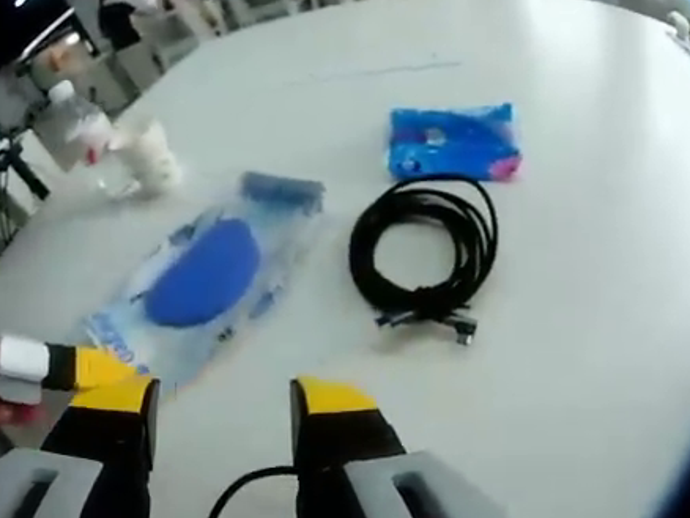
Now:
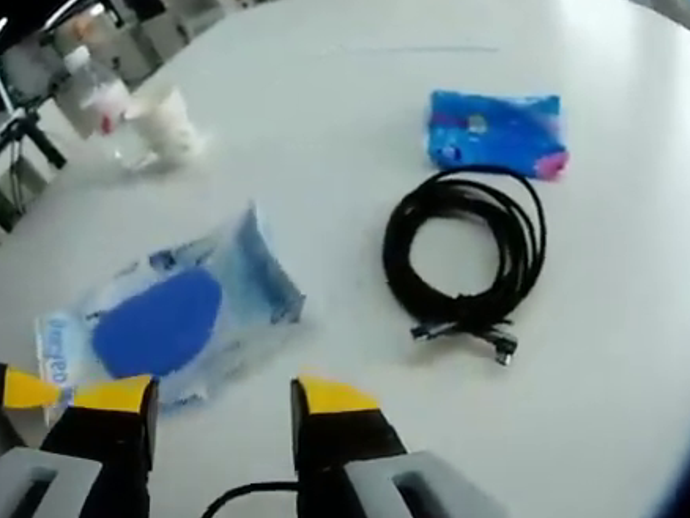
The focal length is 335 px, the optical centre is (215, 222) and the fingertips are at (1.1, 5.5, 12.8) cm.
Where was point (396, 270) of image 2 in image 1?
[361, 270]
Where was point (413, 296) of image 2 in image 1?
[376, 291]
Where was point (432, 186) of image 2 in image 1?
[392, 196]
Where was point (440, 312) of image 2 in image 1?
[401, 303]
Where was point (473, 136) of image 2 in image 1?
[431, 148]
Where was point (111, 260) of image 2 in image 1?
[98, 286]
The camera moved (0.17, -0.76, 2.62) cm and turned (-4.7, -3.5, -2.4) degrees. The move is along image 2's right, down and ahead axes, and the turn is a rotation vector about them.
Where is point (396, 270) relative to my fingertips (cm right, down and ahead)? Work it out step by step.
In image 1: (361, 270)
Lens distortion: large, but it has little effect on this depth
Without the rotation = (361, 270) rotated by (4.7, 3.5, 2.4) degrees = (383, 250)
Disparity in y = 250 - 270 = -20 px
Pixels from centre = 250 - 222 = 28 px
Depth = (focal length * move down - pixels from centre * move ahead) / disparity = (335 * (-0.76) - 28 * 2.62) / (-20) = (-254.6 - 73.36) / (-20) = -327.96 / (-20) = 16.4 cm
Right of the camera: about 10.0 cm
Down from the camera: about 2.6 cm
From the fingertips = (right, down, depth) - fingertips = (10.0, 2.6, 16.4) - (1.1, 5.5, 12.8) = (8.9, -2.9, 3.6) cm
Is that point where the fingertips would close? no
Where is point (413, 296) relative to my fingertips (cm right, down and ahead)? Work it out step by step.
In image 1: (376, 291)
Lens distortion: too large to triangulate
Estimated depth: about 15.6 cm
Right of the camera: about 10.8 cm
Down from the camera: about 4.0 cm
From the fingertips = (right, down, depth) - fingertips = (10.8, 4.0, 15.6) - (1.1, 5.5, 12.8) = (9.7, -1.5, 2.8) cm
Is that point where the fingertips would close? no
